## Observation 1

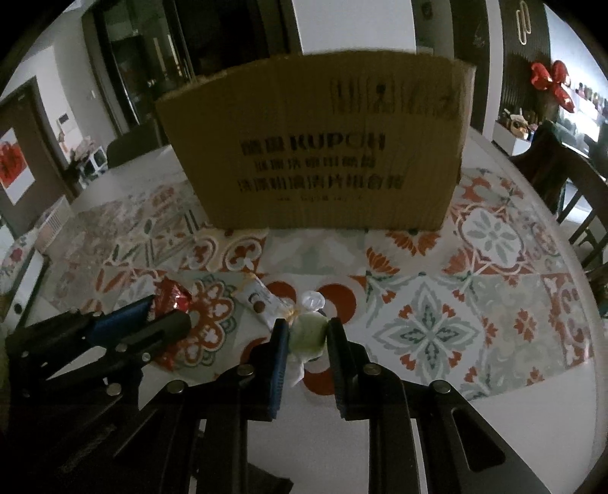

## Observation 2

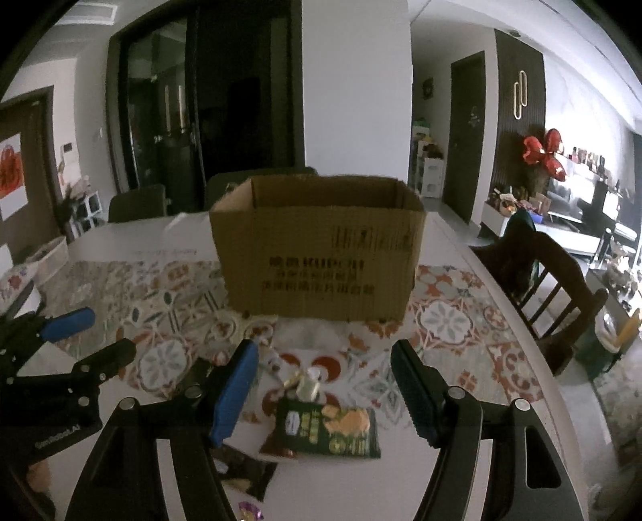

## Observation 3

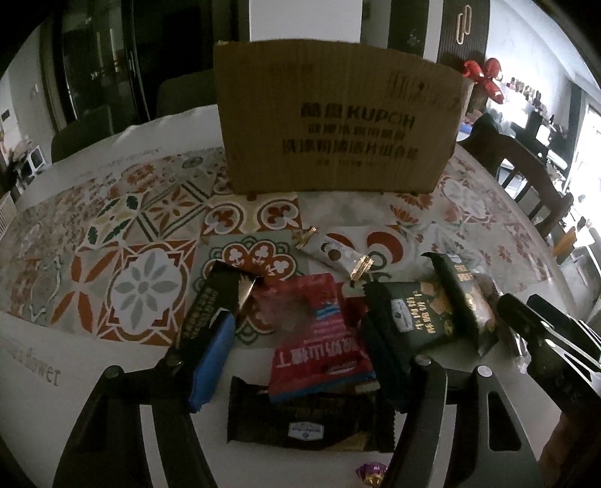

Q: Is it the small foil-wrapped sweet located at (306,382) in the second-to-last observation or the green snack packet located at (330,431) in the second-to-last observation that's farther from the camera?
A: the small foil-wrapped sweet
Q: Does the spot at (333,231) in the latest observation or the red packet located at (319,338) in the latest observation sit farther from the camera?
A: the spot at (333,231) in the latest observation
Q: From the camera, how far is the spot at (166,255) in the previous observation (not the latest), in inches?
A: 19 inches
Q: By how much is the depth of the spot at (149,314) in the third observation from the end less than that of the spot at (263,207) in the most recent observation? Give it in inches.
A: 4 inches
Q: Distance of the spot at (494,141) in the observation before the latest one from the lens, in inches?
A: 67 inches
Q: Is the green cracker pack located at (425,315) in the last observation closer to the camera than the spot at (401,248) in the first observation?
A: yes
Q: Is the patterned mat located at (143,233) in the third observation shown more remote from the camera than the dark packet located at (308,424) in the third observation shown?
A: yes
